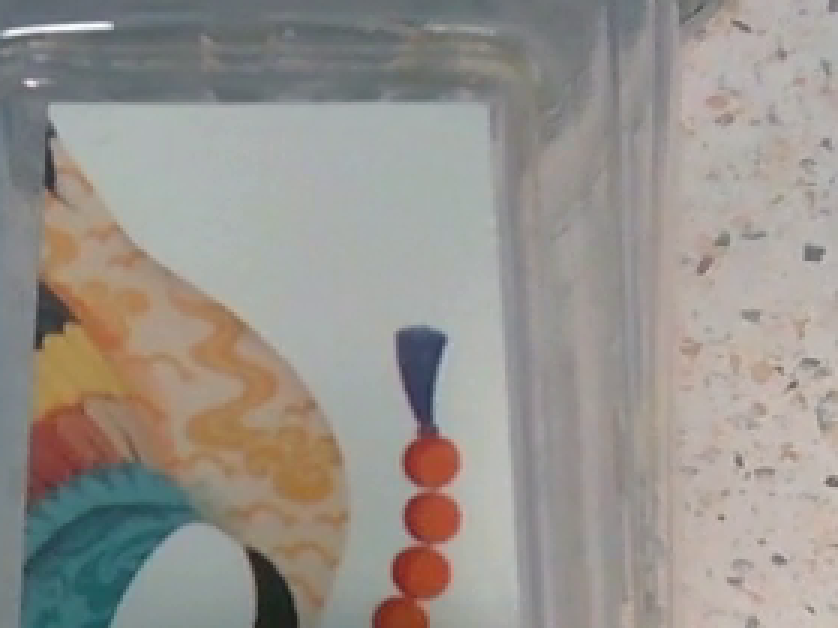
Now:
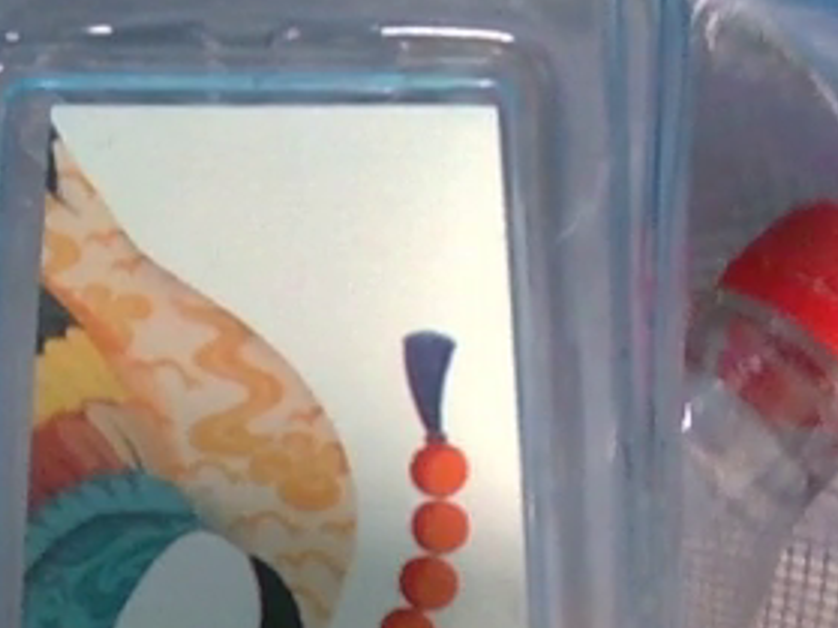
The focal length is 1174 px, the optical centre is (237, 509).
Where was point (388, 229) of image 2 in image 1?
moved
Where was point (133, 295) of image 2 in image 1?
moved
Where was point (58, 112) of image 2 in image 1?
moved
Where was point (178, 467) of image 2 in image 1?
moved
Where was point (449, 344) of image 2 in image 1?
moved
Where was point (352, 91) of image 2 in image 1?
moved
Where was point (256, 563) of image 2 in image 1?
moved
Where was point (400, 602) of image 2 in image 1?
moved
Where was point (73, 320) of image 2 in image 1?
moved
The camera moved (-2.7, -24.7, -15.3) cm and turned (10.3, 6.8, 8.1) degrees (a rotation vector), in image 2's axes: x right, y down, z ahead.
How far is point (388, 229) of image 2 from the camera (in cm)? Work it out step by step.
In image 1: it moved, so can't triangulate
Depth ~ 7.4 cm
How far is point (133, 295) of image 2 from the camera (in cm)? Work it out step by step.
In image 1: it moved, so can't triangulate
Depth ~ 7.4 cm
